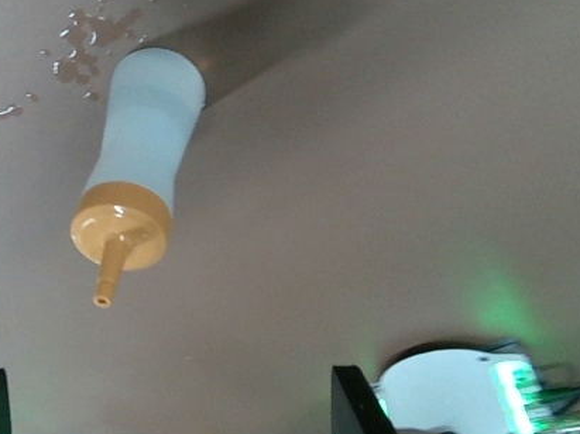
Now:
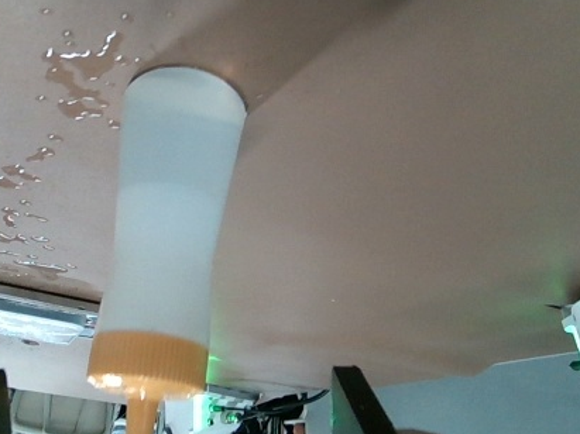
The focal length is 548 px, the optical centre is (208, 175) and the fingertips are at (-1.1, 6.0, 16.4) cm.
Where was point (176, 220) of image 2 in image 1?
[163, 134]
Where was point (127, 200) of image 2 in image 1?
[125, 114]
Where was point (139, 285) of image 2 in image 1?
[134, 160]
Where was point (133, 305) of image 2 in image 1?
[123, 171]
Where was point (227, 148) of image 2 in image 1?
[187, 123]
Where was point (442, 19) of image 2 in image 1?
[352, 60]
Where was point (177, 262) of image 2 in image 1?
[161, 156]
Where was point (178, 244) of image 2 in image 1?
[163, 147]
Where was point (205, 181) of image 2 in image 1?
[180, 124]
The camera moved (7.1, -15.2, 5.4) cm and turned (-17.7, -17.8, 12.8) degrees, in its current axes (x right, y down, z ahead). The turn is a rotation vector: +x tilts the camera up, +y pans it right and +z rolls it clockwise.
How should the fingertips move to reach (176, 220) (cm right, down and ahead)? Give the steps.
Same point in image 1: (163, 134)
Lens distortion: small
Corrected for the turn = (163, 134) rotated by (17.7, 17.8, -12.8) degrees = (309, -57)
Shift in y = -57 - 220 = -277 px
Pixels from centre = -57 - 175 = -232 px
Depth = (focal length × move down - pixels from centre × move ahead) / shift = (548 × (-15.2) - (-232) × 5.4) / (-277) = (-8329.6 - (-1252.8)) / (-277) = -7076.8 / (-277) = 25.5 cm
Right of the camera = (x - centre x) × depth / focal length = (176 - 208) × 25.5 / 548 = -1.5 cm
Down from the camera = (y - centre y) × depth / focal length = (220 - 175) × 25.5 / 548 = 2.1 cm
Offset = (right, down, depth) - fingertips = (-1.5, 2.1, 25.5) - (-1.1, 6.0, 16.4) = (-0.4, -3.9, 9.1) cm
Between the fingers? no
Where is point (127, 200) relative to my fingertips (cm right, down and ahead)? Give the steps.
Same point in image 1: (125, 114)
Lens distortion: small
Corrected for the turn = (125, 114) rotated by (17.7, 17.8, -12.8) degrees = (264, -67)
Shift in y = -67 - 200 = -267 px
Pixels from centre = -67 - 175 = -242 px
Depth = (focal length × move down - pixels from centre × move ahead) / shift = (548 × (-15.2) - (-242) × 5.4) / (-267) = (-8329.6 - (-1306.8)) / (-267) = -7022.8 / (-267) = 26.3 cm
Right of the camera = (x - centre x) × depth / focal length = (127 - 208) × 26.3 / 548 = -3.9 cm
Down from the camera = (y - centre y) × depth / focal length = (200 - 175) × 26.3 / 548 = 1.2 cm
Offset = (right, down, depth) - fingertips = (-3.9, 1.2, 26.3) - (-1.1, 6.0, 16.4) = (-2.8, -4.8, 9.9) cm
Between the fingers? no
